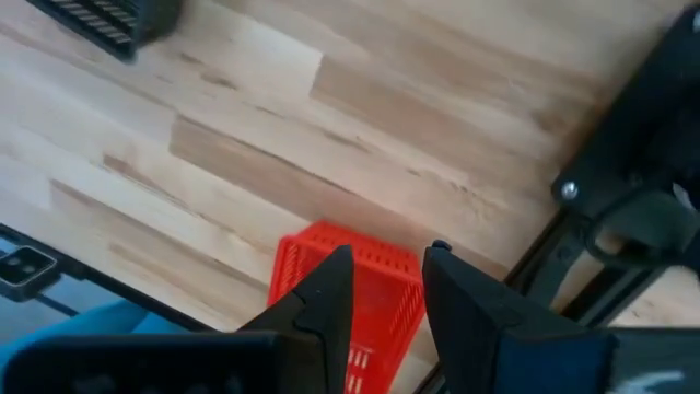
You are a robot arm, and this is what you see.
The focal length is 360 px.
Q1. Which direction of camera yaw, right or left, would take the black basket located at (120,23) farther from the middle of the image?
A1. right

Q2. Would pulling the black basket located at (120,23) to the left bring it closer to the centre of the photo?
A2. no

